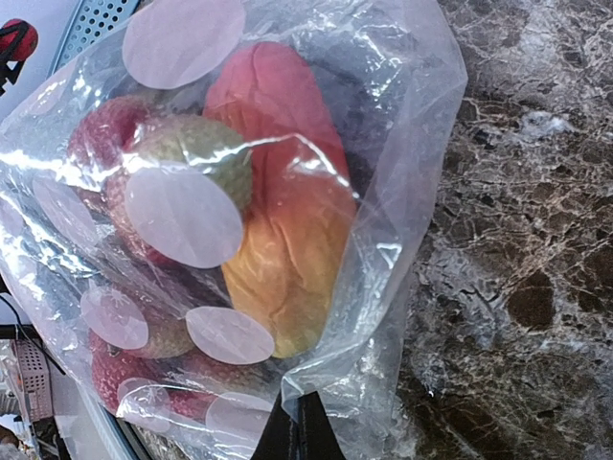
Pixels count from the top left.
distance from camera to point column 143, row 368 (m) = 0.116
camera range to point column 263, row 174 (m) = 0.091
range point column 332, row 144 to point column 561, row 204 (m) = 0.073
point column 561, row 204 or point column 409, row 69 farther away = point column 409, row 69
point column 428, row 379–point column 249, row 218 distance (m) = 0.080
